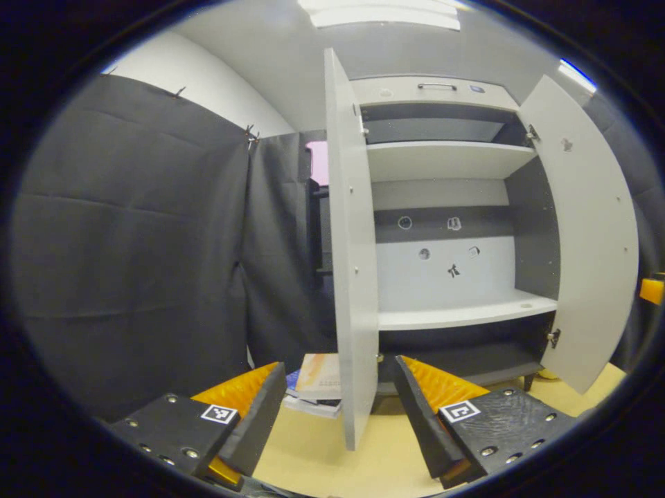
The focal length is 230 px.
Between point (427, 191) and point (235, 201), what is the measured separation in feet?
3.016

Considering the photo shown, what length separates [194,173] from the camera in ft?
2.639

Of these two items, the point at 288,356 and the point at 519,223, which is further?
the point at 288,356

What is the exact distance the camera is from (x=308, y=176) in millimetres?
1090

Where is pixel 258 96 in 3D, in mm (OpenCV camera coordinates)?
(-859, -2011, 1875)

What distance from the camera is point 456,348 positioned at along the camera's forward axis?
1.876 ft

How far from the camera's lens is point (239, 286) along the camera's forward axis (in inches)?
40.28

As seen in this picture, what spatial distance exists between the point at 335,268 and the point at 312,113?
3098mm

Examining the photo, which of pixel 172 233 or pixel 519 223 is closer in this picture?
pixel 519 223

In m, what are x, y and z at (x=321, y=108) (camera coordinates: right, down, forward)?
(-0.152, -2.107, 2.364)

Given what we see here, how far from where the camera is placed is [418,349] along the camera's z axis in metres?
0.625

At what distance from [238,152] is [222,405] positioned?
1344 mm

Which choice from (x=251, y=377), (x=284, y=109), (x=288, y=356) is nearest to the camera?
(x=251, y=377)

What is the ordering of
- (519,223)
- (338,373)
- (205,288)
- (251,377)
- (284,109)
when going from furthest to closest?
1. (284,109)
2. (205,288)
3. (338,373)
4. (519,223)
5. (251,377)

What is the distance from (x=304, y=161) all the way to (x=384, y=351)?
1.079 meters

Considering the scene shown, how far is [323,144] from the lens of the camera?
3.608 ft

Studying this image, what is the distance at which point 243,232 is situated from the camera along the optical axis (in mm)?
1097

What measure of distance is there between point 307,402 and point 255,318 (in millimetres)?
588

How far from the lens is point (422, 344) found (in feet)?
2.049

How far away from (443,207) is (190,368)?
116.2 cm

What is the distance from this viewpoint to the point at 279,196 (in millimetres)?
1097

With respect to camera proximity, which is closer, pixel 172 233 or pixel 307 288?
pixel 172 233

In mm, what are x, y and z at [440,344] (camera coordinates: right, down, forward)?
(361, 358, 611)
